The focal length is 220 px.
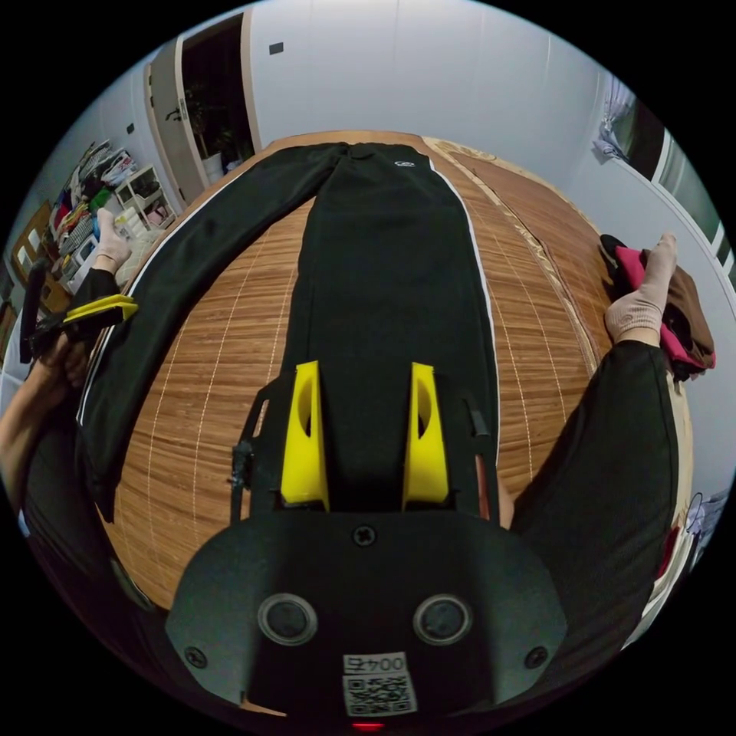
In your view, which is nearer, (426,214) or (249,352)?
(249,352)

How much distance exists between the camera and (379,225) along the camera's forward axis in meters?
0.28

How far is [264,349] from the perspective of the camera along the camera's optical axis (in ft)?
0.68

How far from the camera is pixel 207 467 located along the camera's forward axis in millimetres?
157

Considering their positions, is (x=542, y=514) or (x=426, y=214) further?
(x=426, y=214)

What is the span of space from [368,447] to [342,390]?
5.4 cm

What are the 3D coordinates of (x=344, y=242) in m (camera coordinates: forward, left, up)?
(0.258, 0.036, 0.177)

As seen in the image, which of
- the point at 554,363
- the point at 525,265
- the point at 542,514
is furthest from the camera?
the point at 525,265

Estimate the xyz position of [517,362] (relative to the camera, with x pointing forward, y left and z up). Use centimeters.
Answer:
(21.1, -16.6, 1.4)

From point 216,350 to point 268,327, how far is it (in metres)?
0.07

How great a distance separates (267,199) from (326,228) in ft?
0.66

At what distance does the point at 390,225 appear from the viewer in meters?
0.28

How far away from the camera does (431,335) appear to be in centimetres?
21.1

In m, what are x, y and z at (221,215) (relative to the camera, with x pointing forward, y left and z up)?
(0.300, 0.305, 0.323)

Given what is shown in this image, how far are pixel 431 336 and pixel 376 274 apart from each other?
3.90 inches

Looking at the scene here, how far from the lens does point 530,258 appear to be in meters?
0.29

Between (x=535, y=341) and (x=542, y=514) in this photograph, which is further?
(x=535, y=341)

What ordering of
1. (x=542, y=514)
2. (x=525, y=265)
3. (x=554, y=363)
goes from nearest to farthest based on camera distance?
(x=542, y=514), (x=554, y=363), (x=525, y=265)

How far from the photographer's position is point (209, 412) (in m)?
0.18

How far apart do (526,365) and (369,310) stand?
7.47 inches

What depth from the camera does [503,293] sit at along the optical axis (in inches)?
9.78

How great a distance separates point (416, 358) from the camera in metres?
0.20

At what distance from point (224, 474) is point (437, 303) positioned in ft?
0.91
